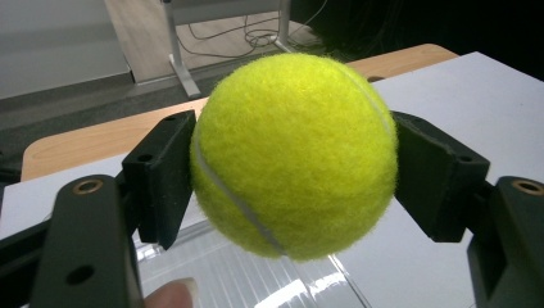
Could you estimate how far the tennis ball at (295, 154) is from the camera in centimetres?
8.0 centimetres.

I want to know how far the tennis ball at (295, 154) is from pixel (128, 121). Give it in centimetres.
39.2 centimetres.

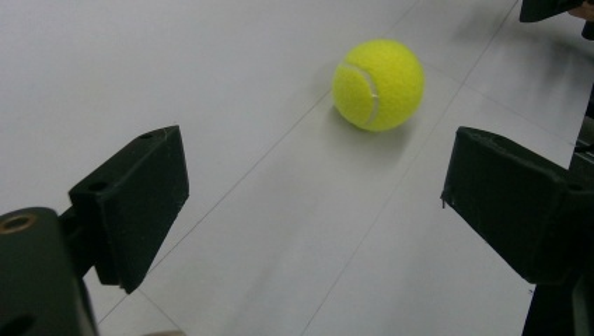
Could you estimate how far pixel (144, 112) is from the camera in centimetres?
23.2 centimetres.

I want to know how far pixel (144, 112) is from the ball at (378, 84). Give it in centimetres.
17.4 centimetres.

